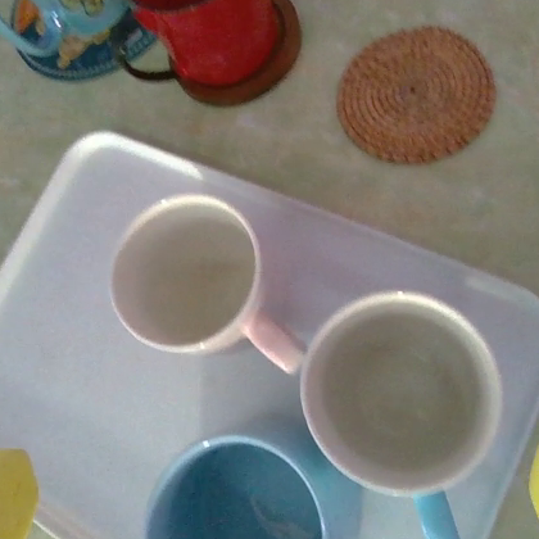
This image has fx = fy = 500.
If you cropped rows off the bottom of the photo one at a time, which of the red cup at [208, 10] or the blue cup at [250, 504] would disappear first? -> the blue cup
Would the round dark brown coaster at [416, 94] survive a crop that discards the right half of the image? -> no
